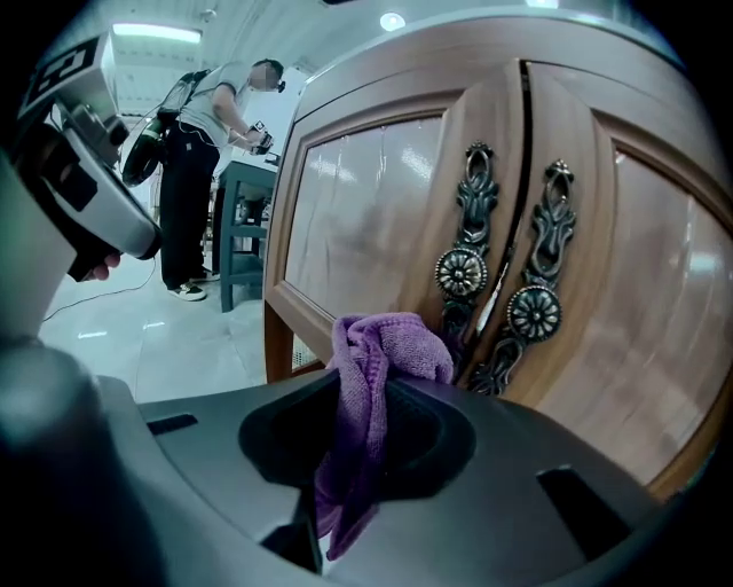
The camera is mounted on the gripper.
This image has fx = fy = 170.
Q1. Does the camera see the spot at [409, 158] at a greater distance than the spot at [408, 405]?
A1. yep

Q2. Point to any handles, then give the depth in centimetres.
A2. [463, 272], 6.8 cm

